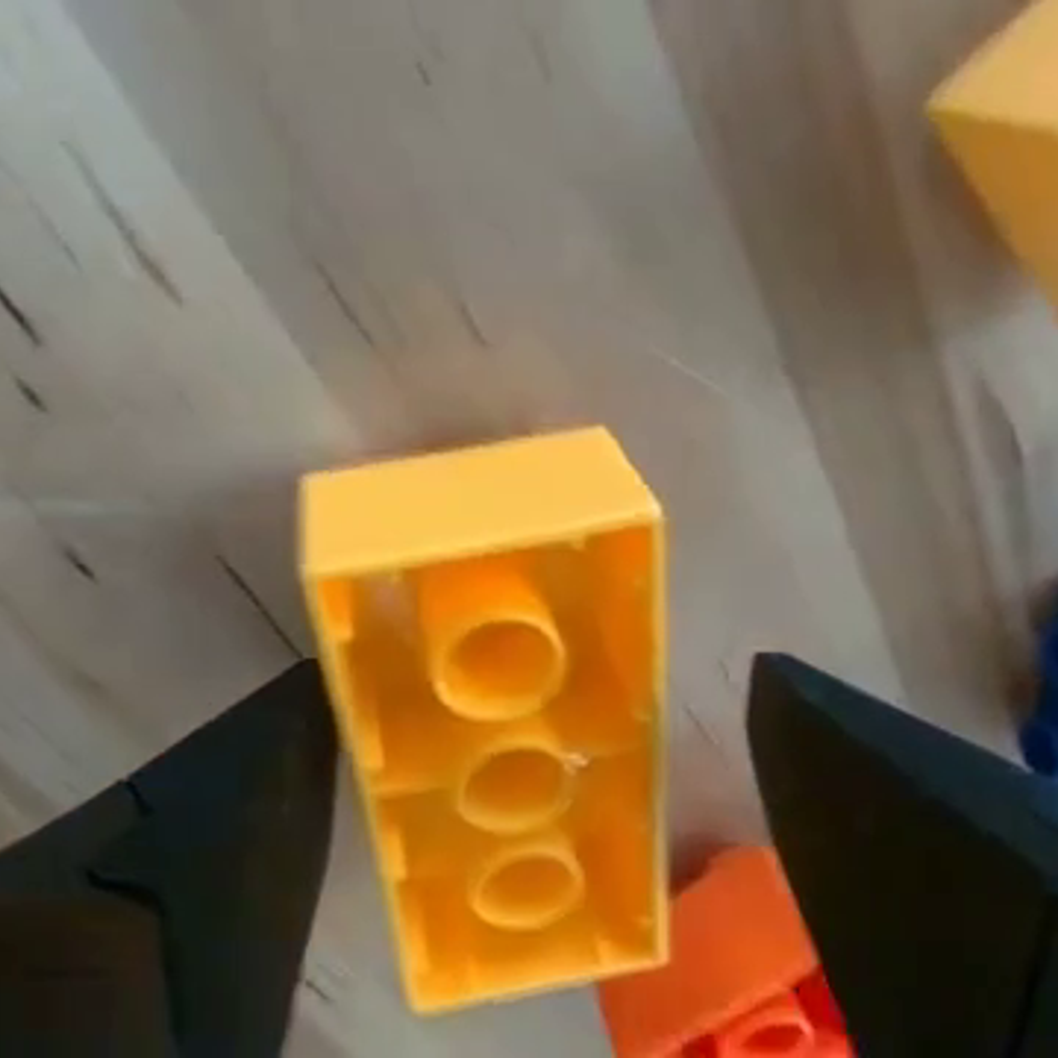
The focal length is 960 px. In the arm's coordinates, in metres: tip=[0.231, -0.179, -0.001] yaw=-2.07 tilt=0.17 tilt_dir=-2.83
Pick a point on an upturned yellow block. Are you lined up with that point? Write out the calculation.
Upturned yellow block: pixel (492, 706)
Where the gripper would land: (551, 694)
Offset right in the image ≈ -0.010 m
Offset up in the image ≈ 0.009 m
Image right, in the arm's axes = (cos(yaw), sin(yaw)) = (cos(-2.07), sin(-2.07)) = (-0.479, -0.878)
Image up, in the arm's axes = (-sin(yaw), cos(yaw)) = (0.878, -0.479)
Move = offset right * image right + offset up * image up = -0.010 * (-0.479, -0.878) + 0.009 * (0.878, -0.479) = (0.013, 0.004) m
New position = tip + move = (0.231, -0.179) + (0.013, 0.004) = (0.244, -0.175) m
Distance to move = sqrt(0.013^2 + 0.004^2) = 0.014 m
Lined up (within 0.02 m)? 0.014 < 0.02, so yes
